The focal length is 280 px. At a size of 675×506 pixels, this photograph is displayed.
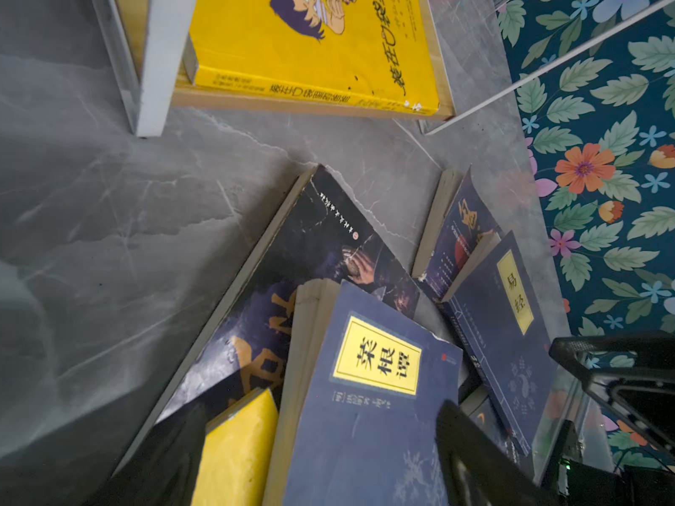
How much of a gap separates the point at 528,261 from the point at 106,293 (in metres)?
0.571

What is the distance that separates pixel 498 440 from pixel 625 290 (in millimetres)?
496

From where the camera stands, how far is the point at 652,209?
1.766 feet

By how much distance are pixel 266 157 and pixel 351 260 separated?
8.8cm

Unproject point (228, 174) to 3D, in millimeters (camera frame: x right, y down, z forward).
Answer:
(-67, -45, 172)

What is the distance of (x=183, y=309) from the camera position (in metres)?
0.145

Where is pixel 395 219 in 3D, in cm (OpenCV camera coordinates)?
(5.4, -3.0, 27.4)

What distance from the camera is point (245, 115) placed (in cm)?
18.5

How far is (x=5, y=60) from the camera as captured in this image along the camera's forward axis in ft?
0.375

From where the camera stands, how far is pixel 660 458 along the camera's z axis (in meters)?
0.604

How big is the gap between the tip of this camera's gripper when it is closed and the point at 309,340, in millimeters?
52

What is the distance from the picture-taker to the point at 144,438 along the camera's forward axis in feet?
0.384

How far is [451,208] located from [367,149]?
0.356ft

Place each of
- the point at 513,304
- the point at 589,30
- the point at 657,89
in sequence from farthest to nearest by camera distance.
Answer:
the point at 589,30, the point at 657,89, the point at 513,304

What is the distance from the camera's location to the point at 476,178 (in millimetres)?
410

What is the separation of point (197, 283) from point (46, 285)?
60 mm

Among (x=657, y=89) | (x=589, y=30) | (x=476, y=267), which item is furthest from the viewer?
(x=589, y=30)

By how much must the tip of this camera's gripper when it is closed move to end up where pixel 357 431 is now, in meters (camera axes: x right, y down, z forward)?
(0.016, 0.041, 0.063)

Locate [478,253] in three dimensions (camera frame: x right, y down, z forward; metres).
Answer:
(0.155, 0.001, 0.322)

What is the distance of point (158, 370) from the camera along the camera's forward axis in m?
0.134

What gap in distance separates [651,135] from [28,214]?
0.800m

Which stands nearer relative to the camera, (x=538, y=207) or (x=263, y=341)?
(x=263, y=341)

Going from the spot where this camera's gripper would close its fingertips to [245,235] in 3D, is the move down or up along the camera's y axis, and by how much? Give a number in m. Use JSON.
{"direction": "up", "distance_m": 0.062}

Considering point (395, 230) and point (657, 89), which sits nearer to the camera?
point (395, 230)

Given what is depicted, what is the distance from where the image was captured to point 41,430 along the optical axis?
106 mm

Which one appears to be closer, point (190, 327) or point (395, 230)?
point (190, 327)

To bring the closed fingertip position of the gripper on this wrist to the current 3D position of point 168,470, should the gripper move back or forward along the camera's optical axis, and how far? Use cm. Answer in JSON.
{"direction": "back", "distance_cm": 2.6}
